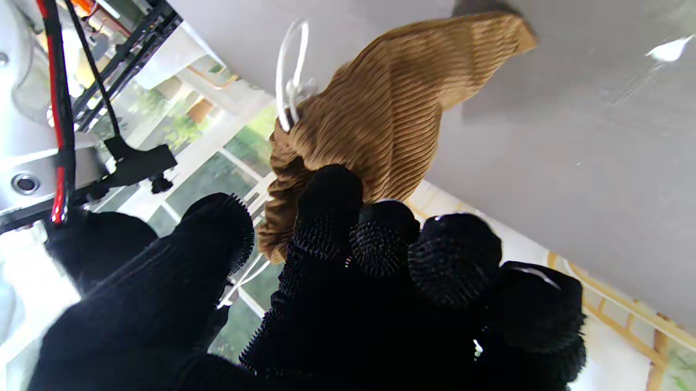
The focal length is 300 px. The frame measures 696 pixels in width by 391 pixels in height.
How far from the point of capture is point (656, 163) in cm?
23.2

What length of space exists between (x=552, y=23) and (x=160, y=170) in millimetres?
296

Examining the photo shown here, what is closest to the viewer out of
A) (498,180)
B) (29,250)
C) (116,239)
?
(116,239)

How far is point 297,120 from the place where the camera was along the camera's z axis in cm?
17.4

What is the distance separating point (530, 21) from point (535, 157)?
167 millimetres

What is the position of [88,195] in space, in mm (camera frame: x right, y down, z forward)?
(-168, -8, 197)

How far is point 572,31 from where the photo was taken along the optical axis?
0.634 feet

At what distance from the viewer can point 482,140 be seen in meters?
0.375

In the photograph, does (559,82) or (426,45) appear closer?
(426,45)

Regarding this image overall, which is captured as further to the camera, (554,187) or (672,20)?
(554,187)

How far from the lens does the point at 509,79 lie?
26.4 cm

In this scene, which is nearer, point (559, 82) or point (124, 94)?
point (559, 82)

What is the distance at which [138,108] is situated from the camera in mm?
988

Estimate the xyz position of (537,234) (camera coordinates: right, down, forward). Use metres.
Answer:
(0.331, 0.044, 0.497)

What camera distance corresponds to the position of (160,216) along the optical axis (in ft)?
2.587

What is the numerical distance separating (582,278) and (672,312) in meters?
0.109

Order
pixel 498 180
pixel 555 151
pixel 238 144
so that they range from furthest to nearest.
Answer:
pixel 238 144 > pixel 498 180 > pixel 555 151

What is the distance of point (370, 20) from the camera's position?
1.055 ft

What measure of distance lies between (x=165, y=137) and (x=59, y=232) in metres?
0.831

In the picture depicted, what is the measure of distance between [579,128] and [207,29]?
34.45 inches

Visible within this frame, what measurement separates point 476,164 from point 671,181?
0.698 ft

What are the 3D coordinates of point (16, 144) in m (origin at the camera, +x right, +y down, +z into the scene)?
(-0.179, -0.035, 0.161)

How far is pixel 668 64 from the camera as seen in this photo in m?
0.172
